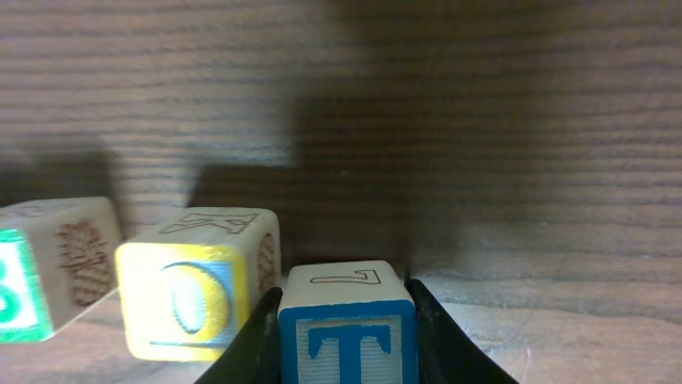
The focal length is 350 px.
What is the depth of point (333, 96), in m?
0.096
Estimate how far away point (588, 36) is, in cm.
8.8
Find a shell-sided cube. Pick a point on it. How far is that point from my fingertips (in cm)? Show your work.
Where the fingertips would meet: at (337, 317), depth ≈ 9.5 cm
Shell-sided cube: at (199, 265), depth ≈ 7.7 cm
Forward = object depth − fingertip depth = 7.7 − 9.5 = -1.8 cm
Right of the fingertips ≈ -3.1 cm
Down from the fingertips ≈ -1.8 cm
Distance = √(forward² + right² + down²) = √((-1.8)² + (-3.1)² + (-1.8)²) = 4.0 cm
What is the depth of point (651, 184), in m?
0.094
